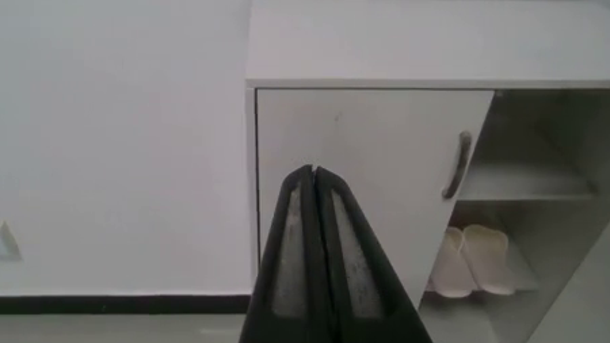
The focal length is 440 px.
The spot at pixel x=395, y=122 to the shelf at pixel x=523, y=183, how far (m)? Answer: 0.350 meters
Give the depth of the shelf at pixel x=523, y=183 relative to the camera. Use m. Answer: 0.769 meters
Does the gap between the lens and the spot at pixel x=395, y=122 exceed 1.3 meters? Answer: no
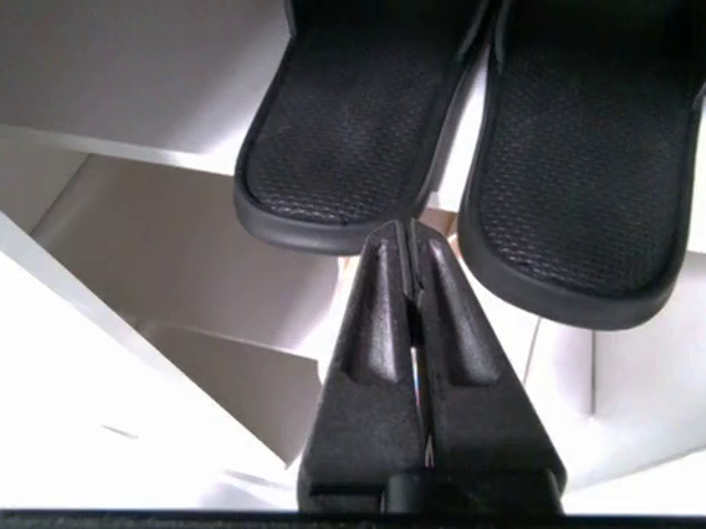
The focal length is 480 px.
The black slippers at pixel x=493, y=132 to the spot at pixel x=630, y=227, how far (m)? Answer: 0.062 meters
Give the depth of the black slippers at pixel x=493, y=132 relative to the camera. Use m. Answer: 0.190 meters
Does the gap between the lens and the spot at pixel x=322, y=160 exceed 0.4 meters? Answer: no
